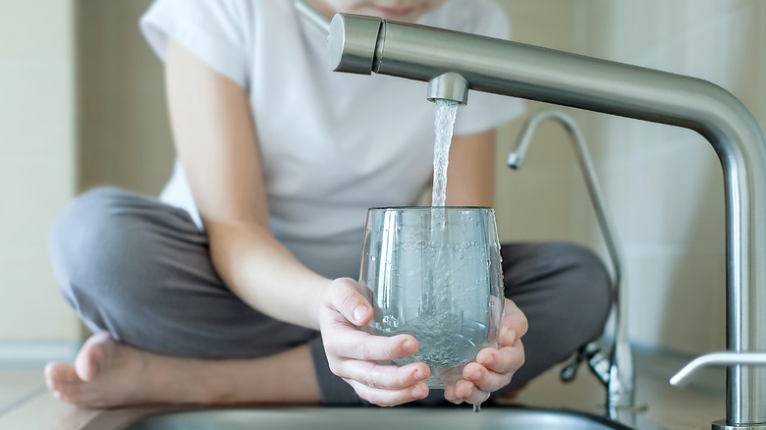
From this photo, how wide is the clear glass at (434, 283)? I need it in inches. Digits only. 3.3
How long is it, the curved metal pipe at (620, 345)? I need it in inches. Digits only. 10.4
The clear glass at (434, 283) and the gray pant: which one is nearer to the camera? clear glass
For this image, determine the depth of the curved metal pipe at (620, 345). I need it in inches. Digits only. 42.7
